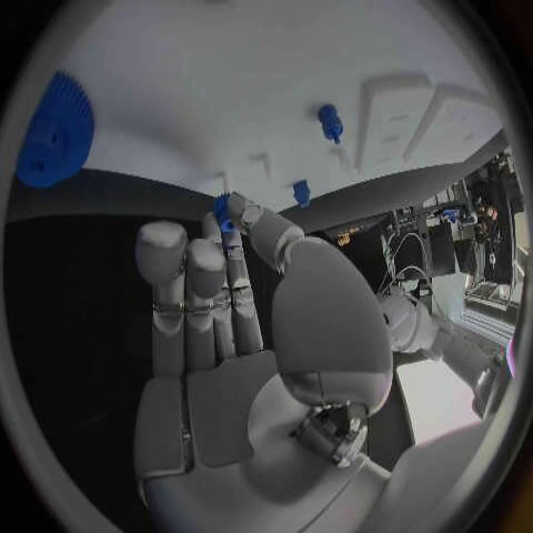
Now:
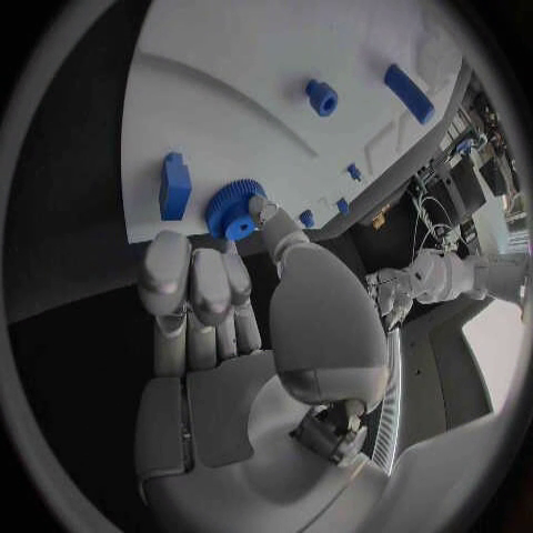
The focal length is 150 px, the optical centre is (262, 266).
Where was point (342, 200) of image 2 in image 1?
[303, 184]
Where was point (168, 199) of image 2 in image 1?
moved
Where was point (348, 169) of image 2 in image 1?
[320, 115]
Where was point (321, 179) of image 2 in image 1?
[252, 102]
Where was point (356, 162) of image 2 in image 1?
[341, 115]
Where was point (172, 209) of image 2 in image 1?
moved
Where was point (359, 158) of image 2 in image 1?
[347, 107]
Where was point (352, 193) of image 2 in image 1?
[322, 184]
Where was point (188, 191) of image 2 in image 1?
moved
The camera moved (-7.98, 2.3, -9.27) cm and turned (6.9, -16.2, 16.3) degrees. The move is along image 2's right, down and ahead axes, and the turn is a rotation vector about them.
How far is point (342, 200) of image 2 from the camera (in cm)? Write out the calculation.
Match in image 1: (303, 184)
Lens distortion: too large to triangulate
Depth ≈ 25.3 cm
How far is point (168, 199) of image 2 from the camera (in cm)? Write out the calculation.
Match in image 1: it moved, so can't triangulate
Depth ≈ 6.2 cm
